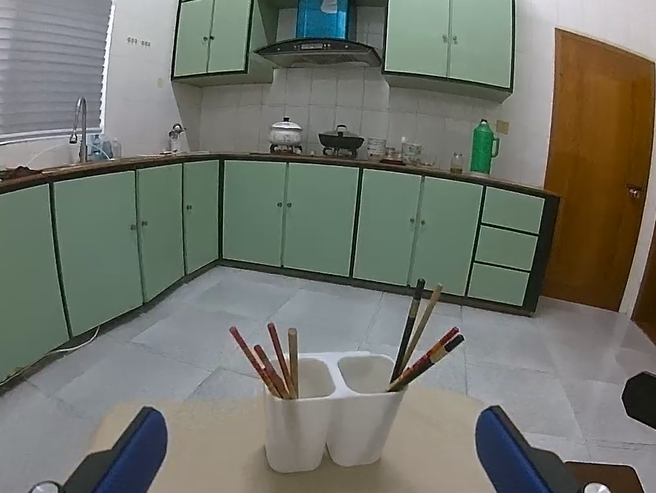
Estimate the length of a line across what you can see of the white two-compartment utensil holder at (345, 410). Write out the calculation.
Physical size ~ 13.8 cm
Edge pixels: (265, 414), (398, 408)
Size in pixels = sqrt((398 - 265)**2 + (414 - 408)**2) = 133 px
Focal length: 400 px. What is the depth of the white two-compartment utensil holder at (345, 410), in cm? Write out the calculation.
Distance from the camera = focal length * physical size / size in pixels = 400 * 13.8 / 133 = 41.5 cm
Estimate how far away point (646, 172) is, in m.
2.02
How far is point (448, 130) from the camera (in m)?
2.40
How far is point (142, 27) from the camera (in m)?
1.92
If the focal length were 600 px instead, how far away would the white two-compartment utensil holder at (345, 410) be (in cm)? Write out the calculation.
Distance from the camera = focal length * physical size / size in pixels = 600 * 13.8 / 133 = 62.3 cm
